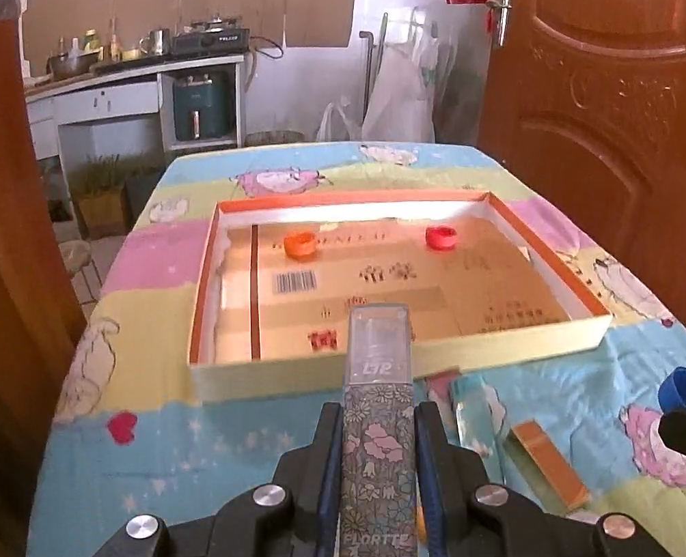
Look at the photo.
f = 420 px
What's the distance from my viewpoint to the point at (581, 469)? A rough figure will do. Approx. 0.20 m.
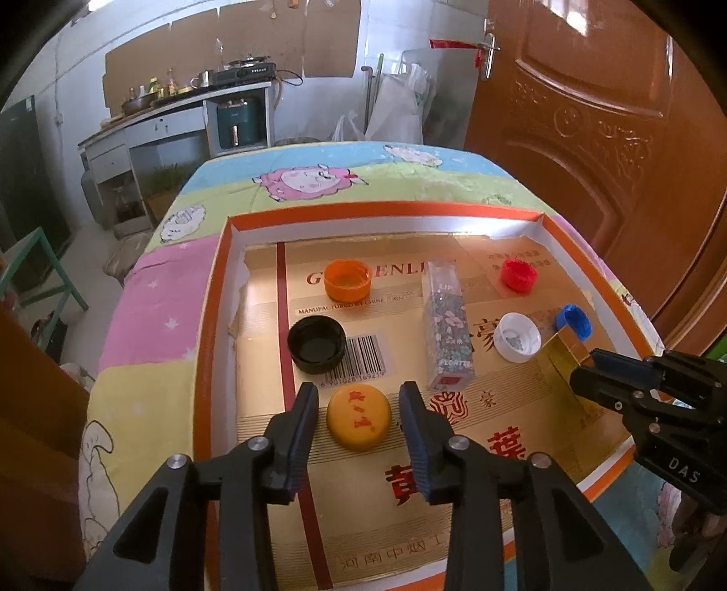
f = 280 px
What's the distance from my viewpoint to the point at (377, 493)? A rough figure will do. Approx. 0.11 m.
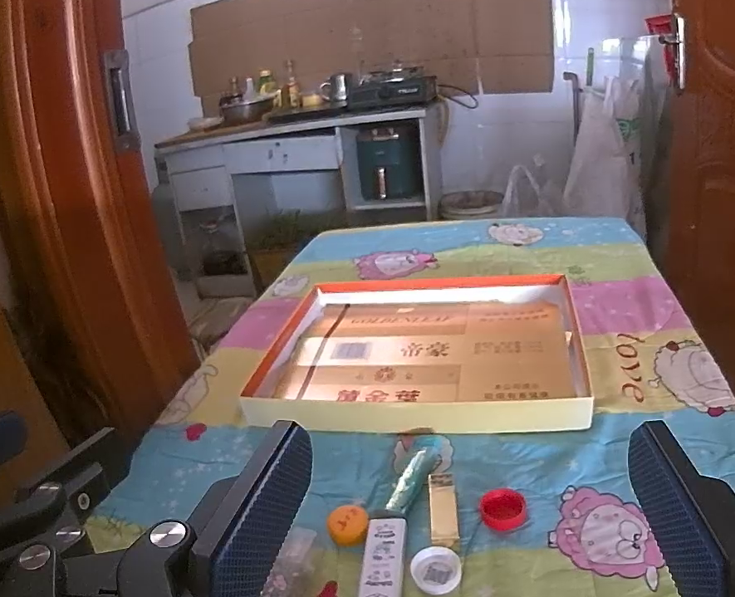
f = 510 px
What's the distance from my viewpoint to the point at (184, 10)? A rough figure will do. Approx. 2.32 m.
